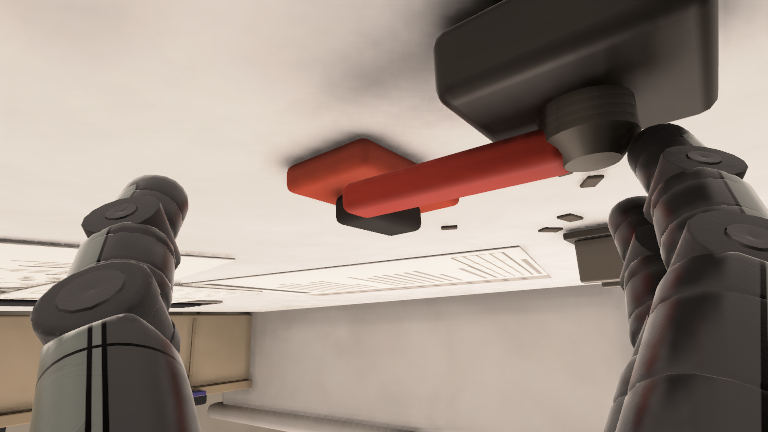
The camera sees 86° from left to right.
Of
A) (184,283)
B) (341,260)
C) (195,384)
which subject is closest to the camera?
(341,260)

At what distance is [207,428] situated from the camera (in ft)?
9.478

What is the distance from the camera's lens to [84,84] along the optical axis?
157 mm

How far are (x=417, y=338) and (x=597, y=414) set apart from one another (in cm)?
64.9

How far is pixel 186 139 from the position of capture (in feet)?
0.669

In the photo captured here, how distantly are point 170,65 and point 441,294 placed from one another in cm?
126.3

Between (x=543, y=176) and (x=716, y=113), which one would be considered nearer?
(x=543, y=176)

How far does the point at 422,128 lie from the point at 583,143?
0.095 meters

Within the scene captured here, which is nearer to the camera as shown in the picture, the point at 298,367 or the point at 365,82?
the point at 365,82

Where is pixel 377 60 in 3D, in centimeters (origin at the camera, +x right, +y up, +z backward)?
(-0.2, 5.6, -14.9)

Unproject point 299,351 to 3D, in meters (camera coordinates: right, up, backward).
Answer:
(-0.411, -0.658, -2.008)

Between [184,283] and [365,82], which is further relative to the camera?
[184,283]

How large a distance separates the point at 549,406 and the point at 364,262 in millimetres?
1003

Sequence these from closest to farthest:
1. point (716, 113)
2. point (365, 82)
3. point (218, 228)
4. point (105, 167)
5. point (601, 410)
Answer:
point (365, 82) < point (716, 113) < point (105, 167) < point (218, 228) < point (601, 410)

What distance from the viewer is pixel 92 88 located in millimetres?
159

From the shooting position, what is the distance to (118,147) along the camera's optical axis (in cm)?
21.0

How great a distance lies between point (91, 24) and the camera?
12.7 centimetres

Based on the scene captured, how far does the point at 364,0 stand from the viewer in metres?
0.121

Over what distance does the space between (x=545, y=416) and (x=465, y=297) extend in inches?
17.65

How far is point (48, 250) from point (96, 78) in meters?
0.368

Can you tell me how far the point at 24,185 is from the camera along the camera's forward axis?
0.841 ft

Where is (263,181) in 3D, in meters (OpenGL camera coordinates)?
(-0.077, 0.022, -0.265)

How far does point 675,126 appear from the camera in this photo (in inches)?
4.42
